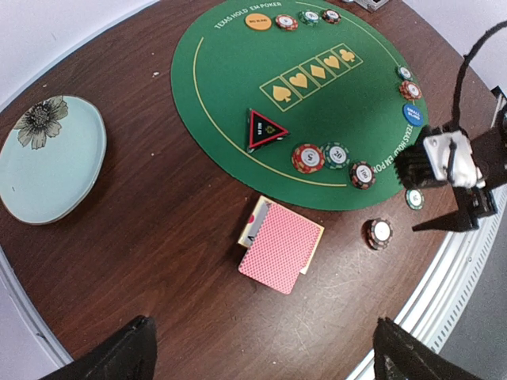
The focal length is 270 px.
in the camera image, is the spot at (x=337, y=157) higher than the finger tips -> Yes.
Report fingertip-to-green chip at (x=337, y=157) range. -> 0.320 m in a straight line.
